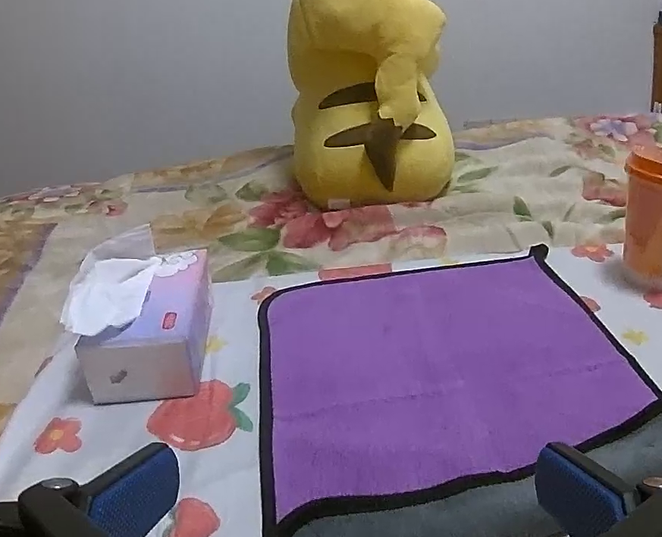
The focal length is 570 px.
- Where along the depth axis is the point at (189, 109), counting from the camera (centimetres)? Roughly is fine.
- 170 cm
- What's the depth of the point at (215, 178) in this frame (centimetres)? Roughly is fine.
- 97 cm
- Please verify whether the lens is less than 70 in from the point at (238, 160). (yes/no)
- yes
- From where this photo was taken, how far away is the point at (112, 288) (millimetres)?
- 446 mm
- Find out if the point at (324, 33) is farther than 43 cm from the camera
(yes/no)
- yes
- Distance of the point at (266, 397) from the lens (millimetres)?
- 410 mm
